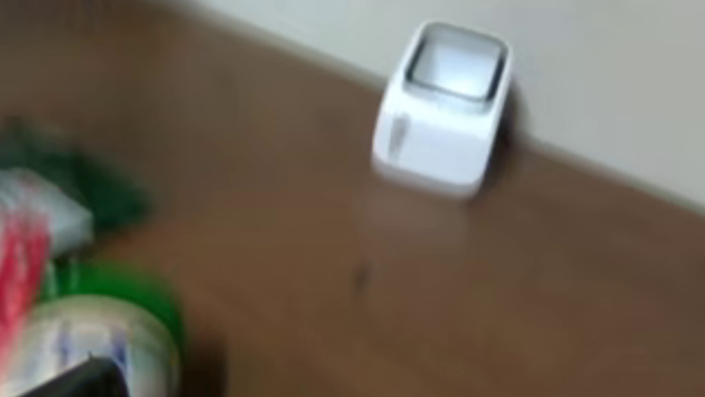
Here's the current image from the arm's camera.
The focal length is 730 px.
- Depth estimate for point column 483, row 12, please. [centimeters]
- approx. 63.5 cm
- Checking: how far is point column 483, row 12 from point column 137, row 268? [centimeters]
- approx. 37.2 cm
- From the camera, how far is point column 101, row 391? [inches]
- approx. 3.8 in
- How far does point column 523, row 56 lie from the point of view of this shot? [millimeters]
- approx. 631 mm
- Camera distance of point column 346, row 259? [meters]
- approx. 0.463 m
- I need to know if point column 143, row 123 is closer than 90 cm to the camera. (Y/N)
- Y
